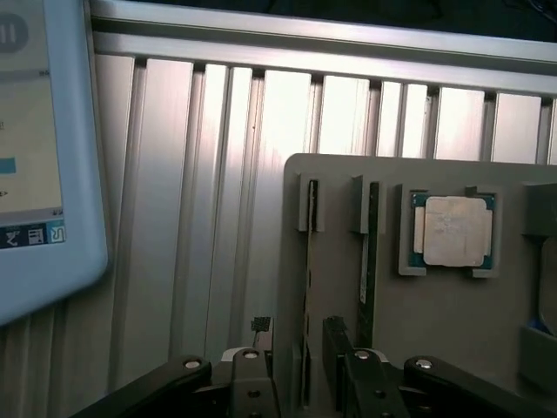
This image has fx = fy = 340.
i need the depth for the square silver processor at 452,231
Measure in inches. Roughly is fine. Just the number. 8
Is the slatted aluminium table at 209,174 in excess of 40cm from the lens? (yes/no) No.
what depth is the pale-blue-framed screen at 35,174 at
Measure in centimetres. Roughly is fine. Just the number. 19
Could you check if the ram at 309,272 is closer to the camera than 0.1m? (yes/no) No.
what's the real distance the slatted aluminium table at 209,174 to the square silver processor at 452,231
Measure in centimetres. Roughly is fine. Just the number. 16
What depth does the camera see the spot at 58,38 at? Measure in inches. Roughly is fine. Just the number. 8
